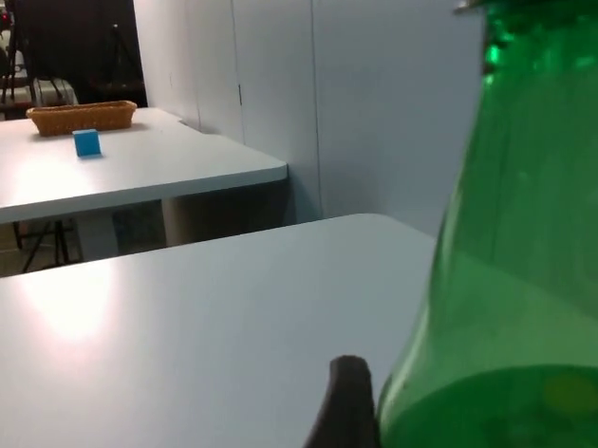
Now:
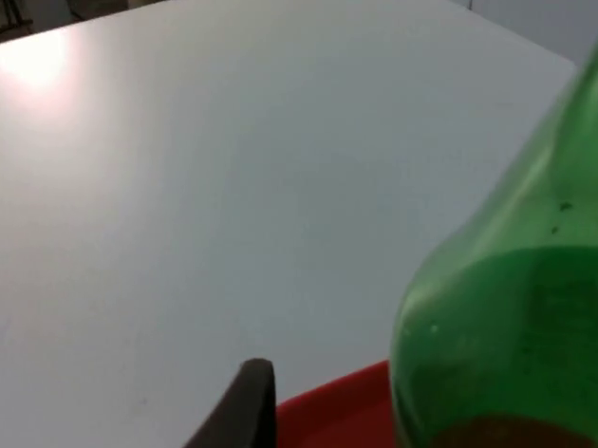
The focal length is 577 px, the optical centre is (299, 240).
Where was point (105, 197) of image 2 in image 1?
[122, 408]
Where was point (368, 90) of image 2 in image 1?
[385, 320]
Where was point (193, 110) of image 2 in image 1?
[218, 330]
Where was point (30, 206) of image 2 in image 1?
[46, 413]
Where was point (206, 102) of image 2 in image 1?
[231, 323]
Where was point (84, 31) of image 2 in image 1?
[125, 261]
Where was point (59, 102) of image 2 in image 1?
[92, 319]
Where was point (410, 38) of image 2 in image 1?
[423, 279]
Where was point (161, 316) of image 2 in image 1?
out of view
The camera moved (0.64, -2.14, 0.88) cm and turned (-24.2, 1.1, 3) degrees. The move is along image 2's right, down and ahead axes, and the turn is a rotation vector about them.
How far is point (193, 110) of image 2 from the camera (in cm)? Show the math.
In image 1: (218, 330)
Lens distortion: small
Corrected for the turn = (218, 330) rotated by (24.2, -1.1, -3) degrees = (203, 86)
Shift in y = 86 − 110 = -24 px
Pixels from centre = 86 − 240 = -154 px
Depth = (focal length × move down − pixels from centre × move ahead) ÷ shift = (577 × (-2.14) − (-154) × 0.88) ÷ (-24) = (-1234.78 − (-135.52)) ÷ (-24) = -1099.26 ÷ (-24) = 45.8 cm
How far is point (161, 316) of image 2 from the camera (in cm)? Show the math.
In image 1: out of view, so can't triangulate
Estimated depth ≈ 30.2 cm
